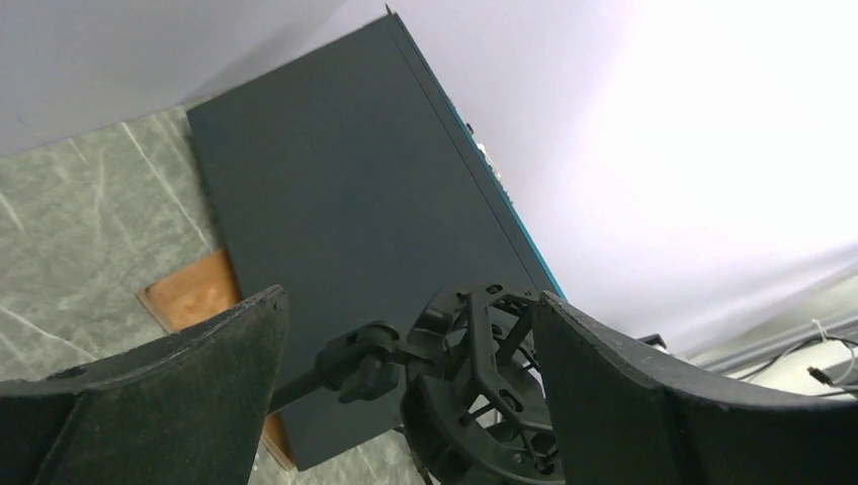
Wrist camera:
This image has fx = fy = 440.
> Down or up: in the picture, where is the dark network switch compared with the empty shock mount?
up
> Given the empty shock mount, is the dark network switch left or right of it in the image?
left
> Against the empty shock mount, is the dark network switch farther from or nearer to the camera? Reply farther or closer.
farther
